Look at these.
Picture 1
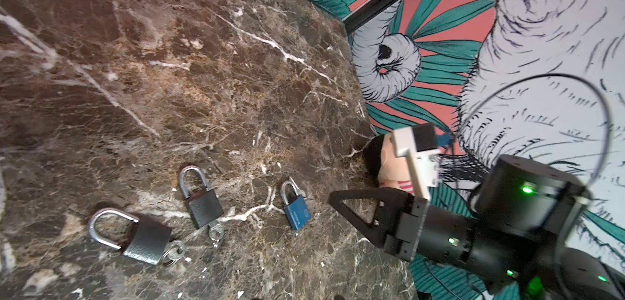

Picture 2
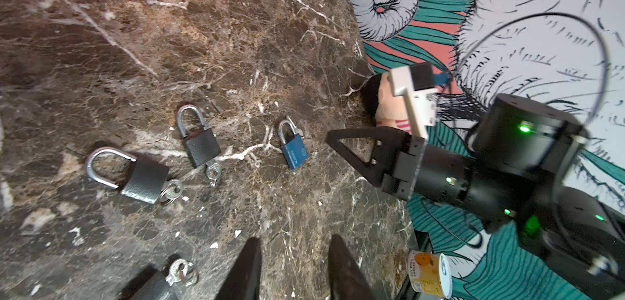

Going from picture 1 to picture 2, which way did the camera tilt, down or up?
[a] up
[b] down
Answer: [b] down
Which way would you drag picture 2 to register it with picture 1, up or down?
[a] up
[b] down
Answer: [b] down
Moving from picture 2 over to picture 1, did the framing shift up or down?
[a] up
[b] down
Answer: [a] up
